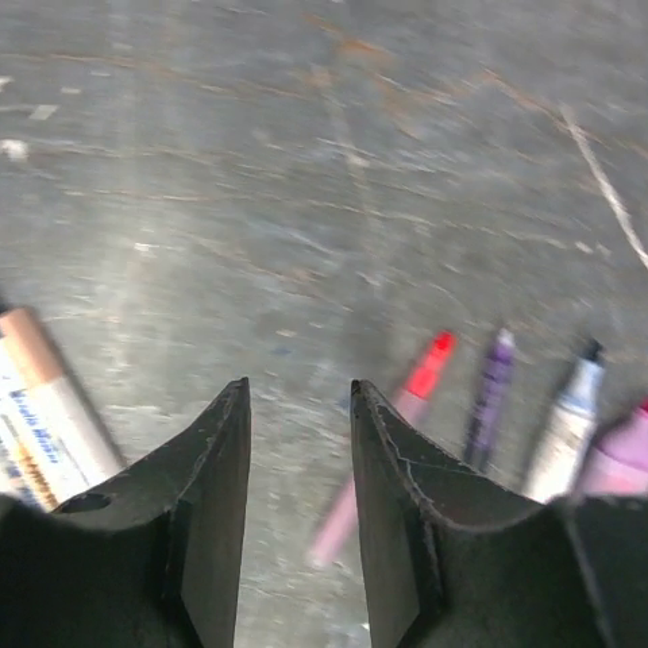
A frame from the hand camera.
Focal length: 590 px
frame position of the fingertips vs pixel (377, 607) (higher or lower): Higher.
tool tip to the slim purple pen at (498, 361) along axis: 0.048 metres.
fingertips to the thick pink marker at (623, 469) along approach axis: 0.012 metres.
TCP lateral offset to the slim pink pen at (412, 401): Right 0.041 metres.
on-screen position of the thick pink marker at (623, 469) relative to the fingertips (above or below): Below.
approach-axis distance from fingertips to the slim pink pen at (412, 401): 0.037 metres.
